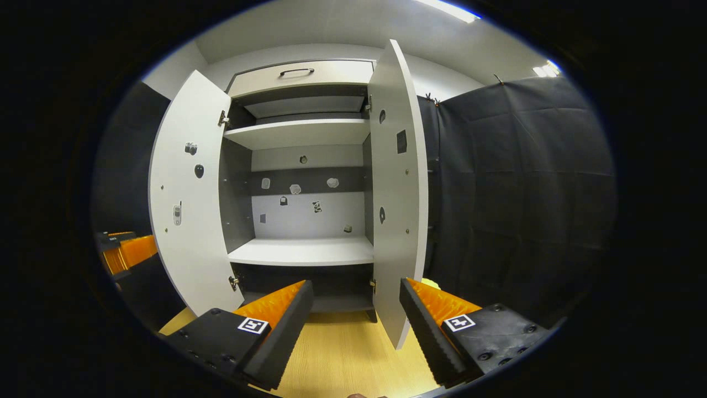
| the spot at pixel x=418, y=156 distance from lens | 20.9 centimetres |
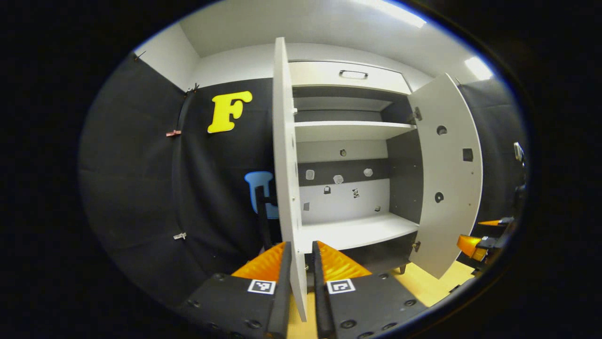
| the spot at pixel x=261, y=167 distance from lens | 68.5 centimetres |
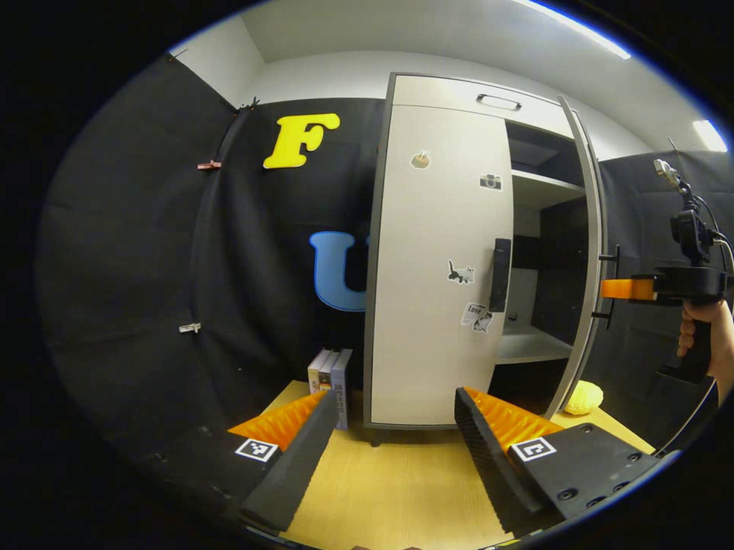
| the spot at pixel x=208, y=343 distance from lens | 79.8 centimetres |
